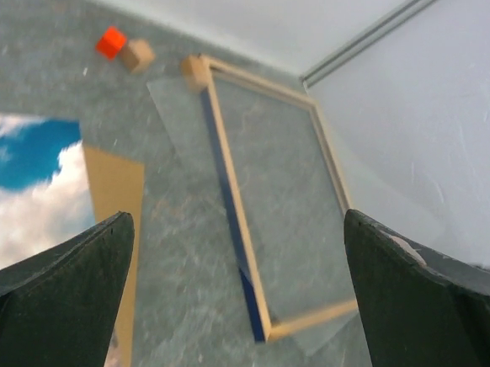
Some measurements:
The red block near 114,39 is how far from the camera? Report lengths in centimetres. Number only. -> 46.1
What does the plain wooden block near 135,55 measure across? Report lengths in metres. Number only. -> 0.043
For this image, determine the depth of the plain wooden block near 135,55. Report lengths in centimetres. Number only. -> 47.3
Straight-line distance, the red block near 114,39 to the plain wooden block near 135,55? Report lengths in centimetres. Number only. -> 3.2
